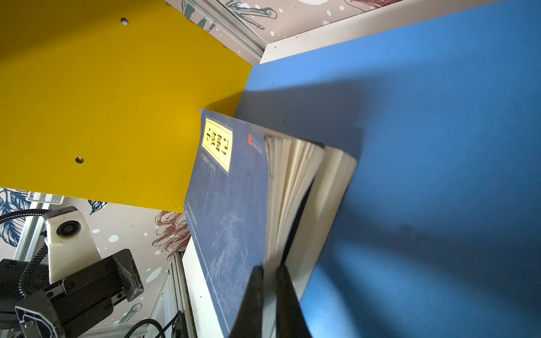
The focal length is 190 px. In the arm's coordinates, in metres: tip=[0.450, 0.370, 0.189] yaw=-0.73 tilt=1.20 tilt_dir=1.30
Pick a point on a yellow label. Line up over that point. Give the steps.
Yellow label: pixel (217, 143)
Going straight down, the gripper lands at: (298, 275)
Error right in the picture ≈ -0.051 m
Error up in the picture ≈ 0.096 m
Picture right, in the arm's axes = (cos(yaw), sin(yaw)) = (cos(-0.73), sin(-0.73)) = (0.745, -0.667)
Picture up, in the arm's axes = (-sin(yaw), cos(yaw)) = (0.667, 0.745)
Move = error right × picture right + error up × picture up = -0.051 × (0.745, -0.667) + 0.096 × (0.667, 0.745) = (0.026, 0.106) m
Target = tip + move = (0.450, 0.370) + (0.026, 0.106) = (0.476, 0.476) m
Length of the move = √(0.026² + 0.106²) = 0.109 m
Lined up already (within 0.02 m)? 0.109 ≥ 0.02, so no
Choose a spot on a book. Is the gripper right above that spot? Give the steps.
Book: pixel (269, 181)
Going straight down, the gripper lands at: (298, 275)
Error right in the picture ≈ 0.027 m, ignoring height (the point only appears left of the landing spot because of the viewpoint)
Error up in the picture ≈ 0.032 m
Picture right, in the arm's axes = (cos(yaw), sin(yaw)) = (cos(-0.73), sin(-0.73)) = (0.745, -0.667)
Picture up, in the arm's axes = (-sin(yaw), cos(yaw)) = (0.667, 0.745)
Move = error right × picture right + error up × picture up = 0.027 × (0.745, -0.667) + 0.032 × (0.667, 0.745) = (0.041, 0.006) m
Target = tip + move = (0.450, 0.370) + (0.041, 0.006) = (0.491, 0.376) m
Length of the move = √(0.041² + 0.006²) = 0.041 m
Lined up (within 0.02 m)? 0.041 ≥ 0.02, so no
